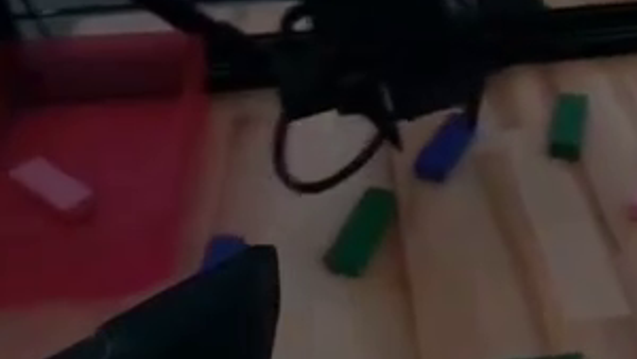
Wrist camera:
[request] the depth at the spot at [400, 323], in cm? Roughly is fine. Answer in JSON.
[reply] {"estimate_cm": 43}
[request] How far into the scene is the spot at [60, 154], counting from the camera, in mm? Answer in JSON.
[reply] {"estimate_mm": 608}
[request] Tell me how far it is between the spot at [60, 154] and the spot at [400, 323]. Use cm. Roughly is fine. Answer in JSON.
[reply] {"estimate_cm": 34}
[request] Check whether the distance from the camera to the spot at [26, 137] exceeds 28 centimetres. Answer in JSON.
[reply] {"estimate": true}
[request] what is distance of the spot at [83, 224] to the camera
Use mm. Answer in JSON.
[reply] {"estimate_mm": 538}
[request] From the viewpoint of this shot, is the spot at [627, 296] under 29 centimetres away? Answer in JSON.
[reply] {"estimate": false}
